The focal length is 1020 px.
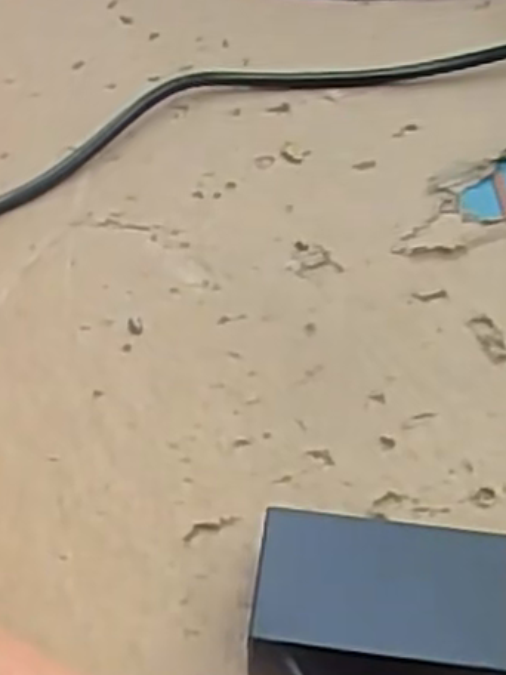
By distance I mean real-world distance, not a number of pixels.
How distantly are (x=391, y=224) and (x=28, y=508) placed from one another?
129mm

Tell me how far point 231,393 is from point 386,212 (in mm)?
78

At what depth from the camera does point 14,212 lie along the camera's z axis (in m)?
0.299

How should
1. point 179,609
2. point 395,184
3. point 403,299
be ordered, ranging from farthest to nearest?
point 395,184, point 403,299, point 179,609

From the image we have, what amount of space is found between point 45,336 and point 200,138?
0.312 ft

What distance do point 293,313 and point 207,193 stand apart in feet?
0.181

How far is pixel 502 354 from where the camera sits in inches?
10.23

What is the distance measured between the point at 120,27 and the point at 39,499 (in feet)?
0.681

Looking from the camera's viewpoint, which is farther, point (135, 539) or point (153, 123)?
point (153, 123)

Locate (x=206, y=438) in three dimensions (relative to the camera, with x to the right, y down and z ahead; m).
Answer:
(-0.011, 0.024, 0.243)

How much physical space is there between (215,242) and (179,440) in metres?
0.071

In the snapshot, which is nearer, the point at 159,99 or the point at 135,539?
the point at 135,539

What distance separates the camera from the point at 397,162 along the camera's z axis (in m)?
0.313

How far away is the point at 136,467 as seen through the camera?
23.8cm

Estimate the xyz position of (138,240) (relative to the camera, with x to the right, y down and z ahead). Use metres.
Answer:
(-0.033, -0.028, 0.293)

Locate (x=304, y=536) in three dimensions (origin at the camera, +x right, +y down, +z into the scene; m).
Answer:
(0.010, 0.039, 0.205)

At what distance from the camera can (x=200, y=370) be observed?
10.12 inches

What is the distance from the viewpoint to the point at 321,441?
24.1 cm

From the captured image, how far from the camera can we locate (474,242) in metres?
0.287

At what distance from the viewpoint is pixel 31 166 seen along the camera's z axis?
1.043 feet

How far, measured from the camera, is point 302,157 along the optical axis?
31.5 centimetres

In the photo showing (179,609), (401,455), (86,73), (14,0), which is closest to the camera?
(179,609)

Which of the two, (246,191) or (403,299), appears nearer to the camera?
(403,299)
